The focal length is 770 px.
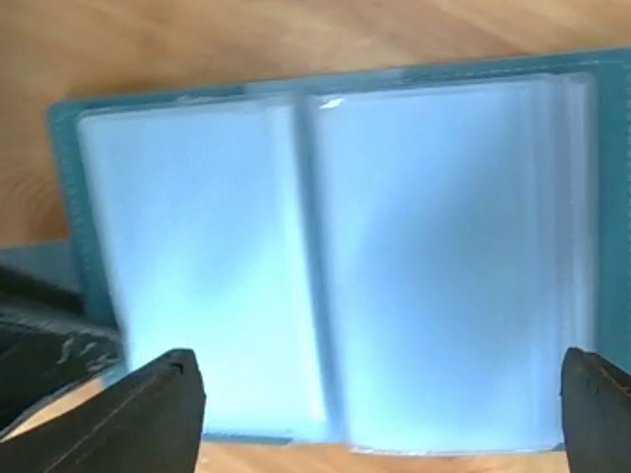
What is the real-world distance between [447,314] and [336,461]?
0.207ft

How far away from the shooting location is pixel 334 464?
231mm

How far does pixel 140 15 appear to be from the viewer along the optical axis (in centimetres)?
21.9

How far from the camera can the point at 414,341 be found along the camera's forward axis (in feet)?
0.668

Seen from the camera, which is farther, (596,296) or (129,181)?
(129,181)

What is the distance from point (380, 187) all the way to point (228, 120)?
0.044 m

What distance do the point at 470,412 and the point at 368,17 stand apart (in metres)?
0.107

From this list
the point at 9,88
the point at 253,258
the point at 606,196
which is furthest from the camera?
the point at 9,88

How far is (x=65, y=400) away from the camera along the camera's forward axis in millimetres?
244

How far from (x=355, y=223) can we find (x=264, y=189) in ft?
0.085

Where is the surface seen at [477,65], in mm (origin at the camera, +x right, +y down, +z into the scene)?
(41, -43, 192)

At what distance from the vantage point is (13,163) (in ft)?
0.796

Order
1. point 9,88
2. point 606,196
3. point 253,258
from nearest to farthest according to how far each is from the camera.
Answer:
point 606,196, point 253,258, point 9,88

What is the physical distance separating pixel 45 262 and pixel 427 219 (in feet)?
0.396

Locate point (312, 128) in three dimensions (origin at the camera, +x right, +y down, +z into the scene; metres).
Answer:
(0.000, -0.028, 0.200)

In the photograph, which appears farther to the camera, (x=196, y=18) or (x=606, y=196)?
(x=196, y=18)

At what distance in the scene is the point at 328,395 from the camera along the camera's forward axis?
0.215 meters

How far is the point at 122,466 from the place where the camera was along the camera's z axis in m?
0.106

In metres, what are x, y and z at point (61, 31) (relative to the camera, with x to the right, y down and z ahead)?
(-0.071, -0.058, 0.228)

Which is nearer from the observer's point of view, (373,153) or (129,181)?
(373,153)

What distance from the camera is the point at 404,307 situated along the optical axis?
20.3 cm

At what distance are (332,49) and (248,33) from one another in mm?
24

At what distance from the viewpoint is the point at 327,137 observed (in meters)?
0.199
